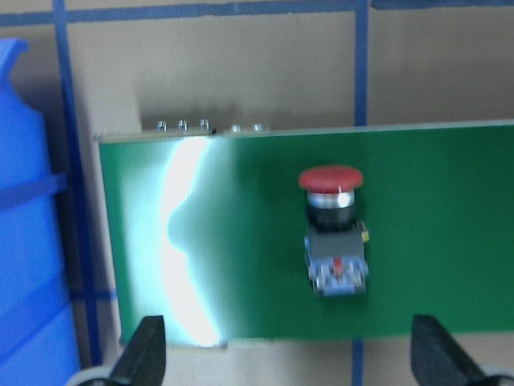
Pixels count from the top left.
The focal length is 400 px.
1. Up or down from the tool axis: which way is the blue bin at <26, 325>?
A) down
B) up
A) down
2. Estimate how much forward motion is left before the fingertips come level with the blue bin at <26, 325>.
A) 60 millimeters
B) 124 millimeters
B) 124 millimeters
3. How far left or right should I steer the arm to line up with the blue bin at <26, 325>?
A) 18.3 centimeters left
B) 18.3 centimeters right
A) 18.3 centimeters left
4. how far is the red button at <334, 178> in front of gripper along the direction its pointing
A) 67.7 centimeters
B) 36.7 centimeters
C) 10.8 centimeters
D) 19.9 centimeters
C) 10.8 centimeters
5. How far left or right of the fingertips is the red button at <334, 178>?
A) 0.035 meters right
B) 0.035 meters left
A) 0.035 meters right
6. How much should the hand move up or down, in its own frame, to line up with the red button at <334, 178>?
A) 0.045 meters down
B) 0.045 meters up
B) 0.045 meters up
